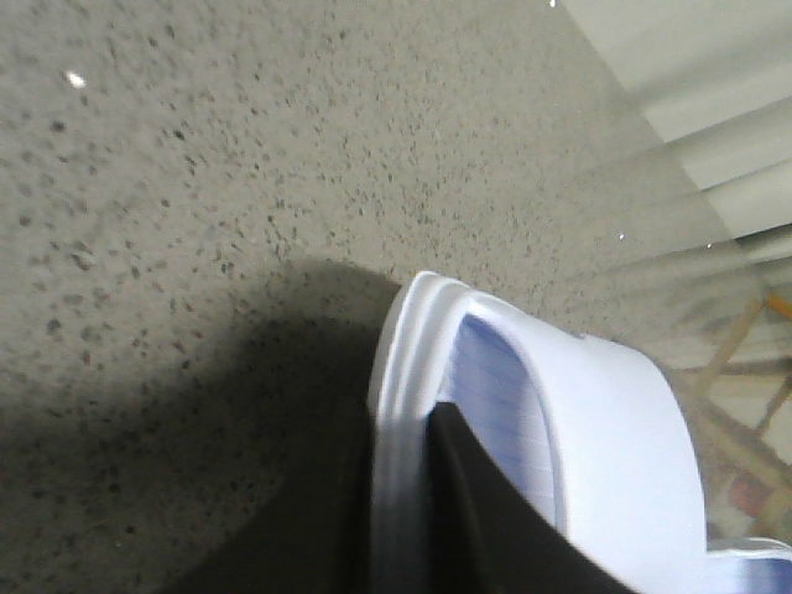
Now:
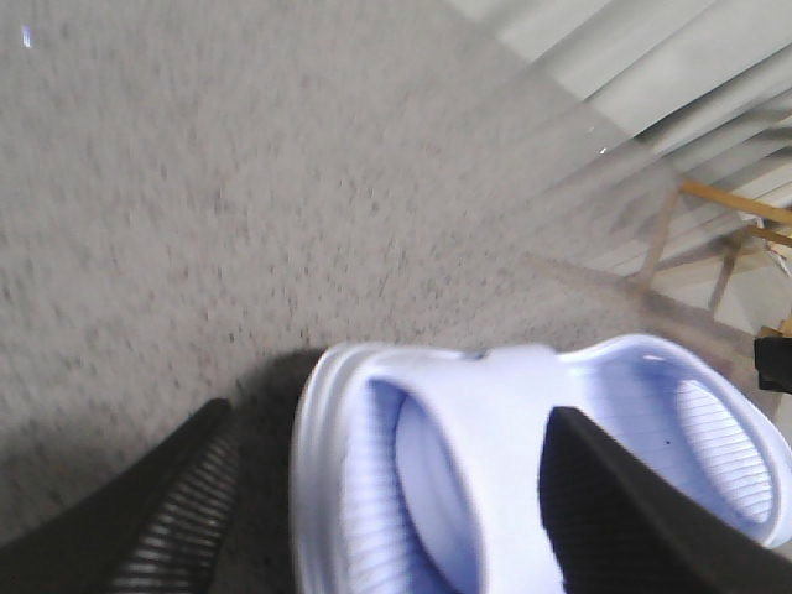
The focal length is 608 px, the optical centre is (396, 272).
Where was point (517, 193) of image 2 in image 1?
[633, 266]
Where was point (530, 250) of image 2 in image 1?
[633, 324]
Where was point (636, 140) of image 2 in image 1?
[737, 242]
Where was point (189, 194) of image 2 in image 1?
[402, 200]
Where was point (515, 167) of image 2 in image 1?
[635, 241]
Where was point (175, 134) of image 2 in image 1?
[401, 143]
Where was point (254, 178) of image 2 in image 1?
[447, 198]
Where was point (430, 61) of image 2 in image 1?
[588, 122]
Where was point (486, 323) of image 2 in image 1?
hidden
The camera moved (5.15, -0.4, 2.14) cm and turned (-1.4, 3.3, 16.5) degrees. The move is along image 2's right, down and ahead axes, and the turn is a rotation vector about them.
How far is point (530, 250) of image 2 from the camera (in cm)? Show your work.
In image 1: (633, 324)
Lens distortion: small
With the camera's turn undone = (633, 324) rotated by (1.4, -3.3, -16.5) degrees = (597, 245)
Shift in x = 597 - 530 = 67 px
Pixels from centre = 597 - 396 = 201 px
Depth = (focal length * move right - pixels from centre * move ahead) / shift = (608 * 5.15 - 201 * 2.14) / 67 = (3131.2 - 430.14) / 67 = 2701.06 / 67 = 40.3 cm
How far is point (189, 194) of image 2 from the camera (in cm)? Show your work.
In image 1: (402, 200)
Lens distortion: small
With the camera's turn undone = (402, 200) rotated by (1.4, -3.3, -16.5) degrees = (344, 191)
Shift in x = 344 - 189 = 155 px
Pixels from centre = 344 - 396 = -52 px
Depth = (focal length * move right - pixels from centre * move ahead) / shift = (608 * 5.15 - (-52) * 2.14) / 155 = (3131.2 - (-111.28)) / 155 = 3242.48 / 155 = 20.9 cm
